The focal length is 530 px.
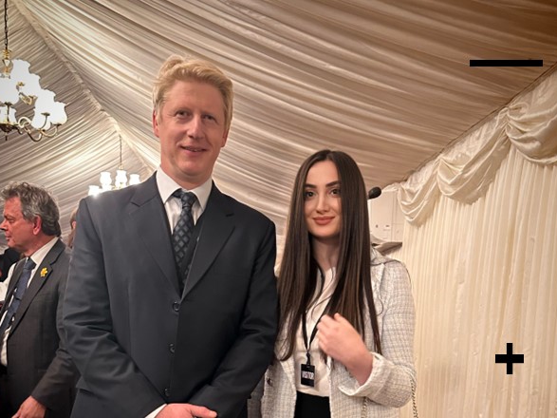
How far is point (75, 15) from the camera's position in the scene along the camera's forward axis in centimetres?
408

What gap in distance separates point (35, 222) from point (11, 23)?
144 inches

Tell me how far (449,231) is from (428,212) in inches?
22.3

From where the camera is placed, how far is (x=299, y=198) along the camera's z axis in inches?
62.5

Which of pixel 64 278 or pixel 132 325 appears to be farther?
pixel 64 278

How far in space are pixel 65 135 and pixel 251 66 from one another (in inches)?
213

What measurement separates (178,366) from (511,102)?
6.91ft

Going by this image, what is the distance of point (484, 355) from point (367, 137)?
1.48 m

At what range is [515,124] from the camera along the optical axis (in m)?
2.46

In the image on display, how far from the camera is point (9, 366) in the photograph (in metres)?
2.29

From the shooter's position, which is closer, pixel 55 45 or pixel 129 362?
pixel 129 362

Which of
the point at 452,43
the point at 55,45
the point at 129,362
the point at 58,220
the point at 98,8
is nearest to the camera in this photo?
the point at 129,362

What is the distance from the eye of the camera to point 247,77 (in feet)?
10.8

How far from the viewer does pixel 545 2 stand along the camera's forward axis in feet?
5.74

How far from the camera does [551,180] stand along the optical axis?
2356 millimetres

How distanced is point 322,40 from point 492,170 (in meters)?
1.22

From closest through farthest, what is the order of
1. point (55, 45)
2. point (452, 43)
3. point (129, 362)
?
point (129, 362)
point (452, 43)
point (55, 45)

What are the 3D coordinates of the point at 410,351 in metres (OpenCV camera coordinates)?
(0.36, 0.39, 1.48)

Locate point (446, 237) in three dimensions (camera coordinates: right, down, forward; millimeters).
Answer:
(1148, 191, 3676)

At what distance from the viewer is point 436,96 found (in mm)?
2677

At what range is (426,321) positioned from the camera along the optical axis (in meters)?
3.81

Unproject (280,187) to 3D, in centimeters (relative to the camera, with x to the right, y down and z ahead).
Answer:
(2, -21, 533)

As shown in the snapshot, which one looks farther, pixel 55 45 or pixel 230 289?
pixel 55 45
